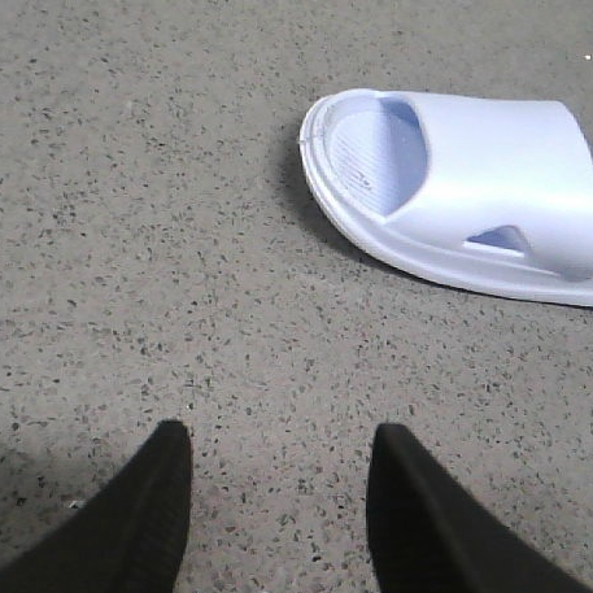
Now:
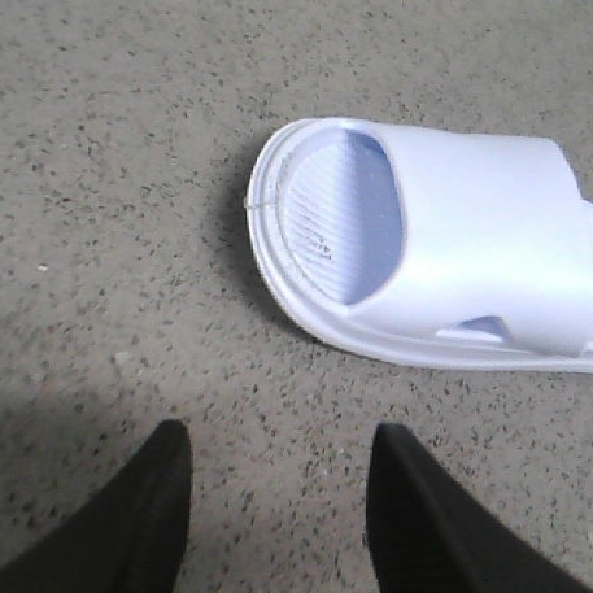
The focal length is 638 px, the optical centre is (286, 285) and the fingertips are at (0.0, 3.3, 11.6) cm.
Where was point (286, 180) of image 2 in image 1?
[331, 125]
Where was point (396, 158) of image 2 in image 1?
[421, 113]
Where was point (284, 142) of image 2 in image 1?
[328, 100]
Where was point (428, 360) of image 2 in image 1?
[461, 277]
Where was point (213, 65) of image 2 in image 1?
[270, 62]
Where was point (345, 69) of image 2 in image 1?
[380, 70]
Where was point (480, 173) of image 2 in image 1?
[494, 121]
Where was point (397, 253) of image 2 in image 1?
[424, 175]
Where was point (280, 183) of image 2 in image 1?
[326, 125]
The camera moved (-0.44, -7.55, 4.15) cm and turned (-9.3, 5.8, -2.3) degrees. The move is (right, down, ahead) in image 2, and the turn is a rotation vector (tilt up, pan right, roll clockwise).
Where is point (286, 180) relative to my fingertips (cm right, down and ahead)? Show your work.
In image 1: (331, 125)
Lens distortion: small
Corrected for the turn = (331, 125) rotated by (9.3, -5.8, 2.3) degrees = (276, 11)
Parallax in y = 11 − 180 = -169 px
Pixels from centre = 11 − 285 = -274 px
Depth = (focal length × move down − pixels from centre × move ahead) ÷ parallax = (638 × (-7.55) − (-274) × 4.15) ÷ (-169) = (-4816.9 − (-1137.1)) ÷ (-169) = -3679.8 ÷ (-169) = 21.8 cm
Right of the camera = (x − centre x) × depth ÷ focal length = (286 − 286) × 21.8 ÷ 638 = 0.0 cm
Down from the camera = (y − centre y) × depth ÷ focal length = (180 − 285) × 21.8 ÷ 638 = -3.6 cm
From the fingertips = (right, down, depth) − fingertips = (0.0, -3.6, 21.8) − (0.0, 3.3, 11.6) = (0.0, -6.9, 10.2) cm
Is that point where the fingertips would close? no
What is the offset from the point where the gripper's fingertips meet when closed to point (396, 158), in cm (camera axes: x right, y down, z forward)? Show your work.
In image 1: (421, 113)
Lens distortion: small
Corrected for the turn = (421, 113) rotated by (9.3, -5.8, 2.3) degrees = (370, 4)
Parallax in y = 4 − 158 = -154 px
Pixels from centre = 4 − 285 = -281 px
Depth = (focal length × move down − pixels from centre × move ahead) ÷ parallax = (638 × (-7.55) − (-281) × 4.15) ÷ (-154) = (-4816.9 − (-1166.15)) ÷ (-154) = -3650.75 ÷ (-154) = 23.7 cm
Right of the camera = (x − centre x) × depth ÷ focal length = (396 − 286) × 23.7 ÷ 638 = 4.1 cm
Down from the camera = (y − centre y) × depth ÷ focal length = (158 − 285) × 23.7 ÷ 638 = -4.7 cm
From the fingertips = (right, down, depth) − fingertips = (4.1, -4.7, 23.7) − (0.0, 3.3, 11.6) = (4.1, -8.0, 12.1) cm
Is that point where the fingertips would close? no
